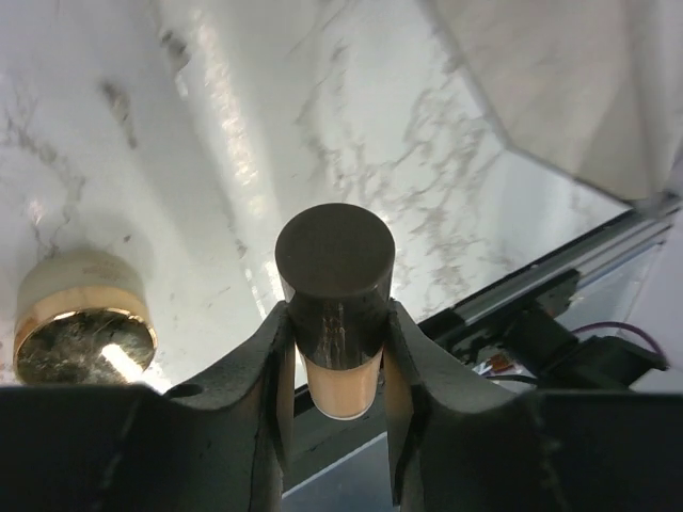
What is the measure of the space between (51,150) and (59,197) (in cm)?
2.2

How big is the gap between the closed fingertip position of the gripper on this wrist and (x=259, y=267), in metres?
0.13

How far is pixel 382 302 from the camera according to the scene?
0.366ft

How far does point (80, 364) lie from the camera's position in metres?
0.19

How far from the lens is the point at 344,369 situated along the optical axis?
0.435 ft

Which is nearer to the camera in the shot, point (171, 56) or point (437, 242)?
point (171, 56)

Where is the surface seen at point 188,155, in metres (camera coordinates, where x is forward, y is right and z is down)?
(0.207, -0.079, -0.051)

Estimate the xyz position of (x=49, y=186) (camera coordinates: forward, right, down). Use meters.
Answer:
(0.184, -0.133, -0.032)

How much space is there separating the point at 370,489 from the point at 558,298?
343mm

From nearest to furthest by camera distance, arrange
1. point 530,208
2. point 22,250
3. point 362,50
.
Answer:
point 22,250 < point 362,50 < point 530,208

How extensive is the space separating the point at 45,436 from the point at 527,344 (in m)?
0.47

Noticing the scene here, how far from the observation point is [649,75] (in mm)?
367

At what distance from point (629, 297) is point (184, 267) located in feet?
2.23

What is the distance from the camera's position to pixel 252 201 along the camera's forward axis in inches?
9.42

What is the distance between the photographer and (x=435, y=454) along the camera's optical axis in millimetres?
72

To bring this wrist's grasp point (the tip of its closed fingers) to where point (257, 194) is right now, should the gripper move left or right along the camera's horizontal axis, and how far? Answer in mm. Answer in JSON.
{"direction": "left", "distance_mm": 50}

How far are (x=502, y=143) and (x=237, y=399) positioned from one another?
0.31 metres

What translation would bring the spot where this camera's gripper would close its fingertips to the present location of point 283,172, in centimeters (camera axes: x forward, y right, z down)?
(9.0, -3.5, -6.7)

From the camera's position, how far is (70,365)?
18.4 cm

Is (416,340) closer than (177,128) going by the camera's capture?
Yes

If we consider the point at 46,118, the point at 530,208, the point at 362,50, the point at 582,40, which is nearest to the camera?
the point at 46,118

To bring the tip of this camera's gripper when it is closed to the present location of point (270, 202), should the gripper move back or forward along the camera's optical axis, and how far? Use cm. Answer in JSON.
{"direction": "forward", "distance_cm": 9.6}

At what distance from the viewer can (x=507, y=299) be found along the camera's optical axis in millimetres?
451

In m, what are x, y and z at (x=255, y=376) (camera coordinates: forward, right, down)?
(0.083, -0.018, 0.023)

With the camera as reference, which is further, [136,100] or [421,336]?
[136,100]

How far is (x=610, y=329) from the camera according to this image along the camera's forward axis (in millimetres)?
696

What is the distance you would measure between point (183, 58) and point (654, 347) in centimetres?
80.1
